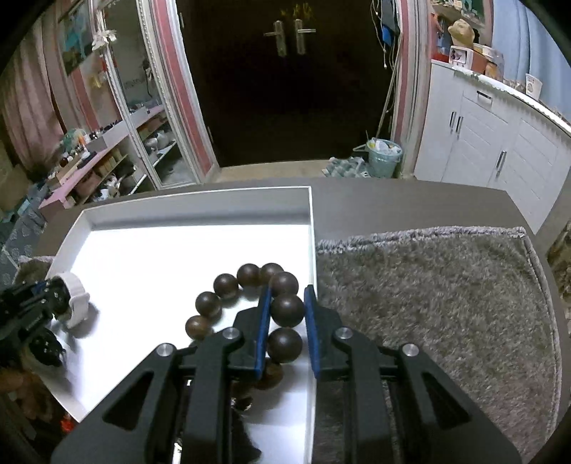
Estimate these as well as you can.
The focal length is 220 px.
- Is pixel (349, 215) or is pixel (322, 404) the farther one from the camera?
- Pixel (349, 215)
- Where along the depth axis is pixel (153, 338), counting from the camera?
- 5.5 inches
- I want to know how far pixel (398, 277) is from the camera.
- 6.2 inches
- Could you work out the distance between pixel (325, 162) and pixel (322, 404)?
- 67.9 inches
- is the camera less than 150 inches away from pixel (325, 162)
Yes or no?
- Yes
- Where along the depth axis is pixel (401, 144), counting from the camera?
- 51.7 inches
